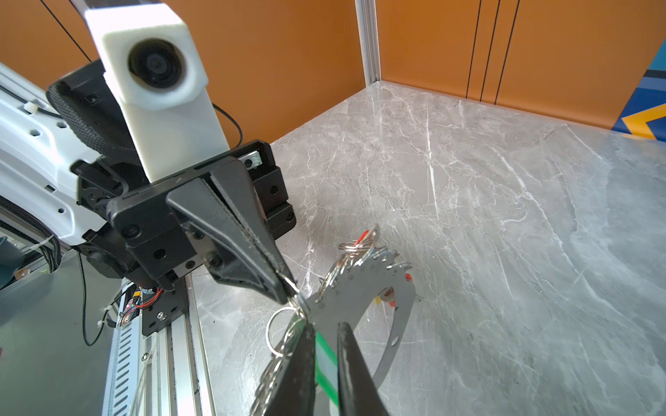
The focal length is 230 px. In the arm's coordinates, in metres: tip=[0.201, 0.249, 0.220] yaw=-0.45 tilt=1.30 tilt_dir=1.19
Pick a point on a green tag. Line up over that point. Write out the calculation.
Green tag: at (324, 357)
Where the gripper would land: (376, 415)
Error right in the picture ≈ 0.000 m
Error up in the picture ≈ -0.007 m (measured in the arm's xy plane; from this camera angle, the point appears above the landing spot)
Picture right, in the arm's axes = (cos(yaw), sin(yaw)) = (cos(-0.45), sin(-0.45)) = (0.900, -0.435)
Picture up, in the arm's axes = (-sin(yaw), cos(yaw)) = (0.435, 0.900)
Move = error right × picture right + error up × picture up = 0.000 × (0.900, -0.435) + (-0.007) × (0.435, 0.900) = (-0.003, -0.006) m
Target = tip + move = (0.201, 0.249) + (-0.003, -0.006) = (0.198, 0.243) m
Distance to move = √((-0.003)² + (-0.006)²) = 0.007 m
Already lined up (within 0.02 m)? 0.007 < 0.02, so yes
